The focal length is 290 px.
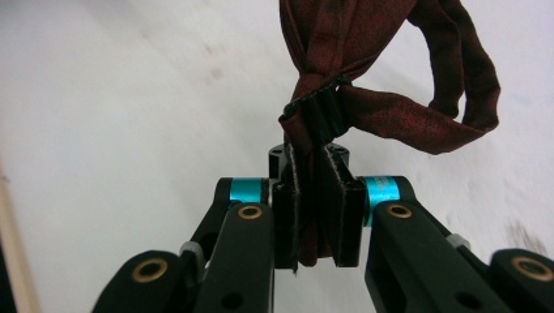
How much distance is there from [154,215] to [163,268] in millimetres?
125

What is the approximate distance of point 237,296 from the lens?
0.151ft

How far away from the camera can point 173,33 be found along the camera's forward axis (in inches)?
10.11

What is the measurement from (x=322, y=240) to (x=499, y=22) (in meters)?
0.255

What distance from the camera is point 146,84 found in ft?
0.736

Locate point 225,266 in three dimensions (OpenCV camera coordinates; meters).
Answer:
(-0.009, 0.020, 0.052)

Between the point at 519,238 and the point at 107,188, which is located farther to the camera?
the point at 107,188

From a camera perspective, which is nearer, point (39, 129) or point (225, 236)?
point (225, 236)

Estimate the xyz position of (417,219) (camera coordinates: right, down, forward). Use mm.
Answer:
(33, 15, 66)

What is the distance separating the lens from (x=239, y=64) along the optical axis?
0.227 meters

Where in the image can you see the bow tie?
(392, 72)

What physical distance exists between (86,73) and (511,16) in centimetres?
35.9

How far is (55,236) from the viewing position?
0.166m

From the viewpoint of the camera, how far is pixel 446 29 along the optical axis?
0.101 m

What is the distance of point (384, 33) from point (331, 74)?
0.023 metres

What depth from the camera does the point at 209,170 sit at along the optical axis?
0.589ft

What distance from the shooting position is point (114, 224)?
0.166 meters

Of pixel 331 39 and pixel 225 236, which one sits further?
pixel 331 39
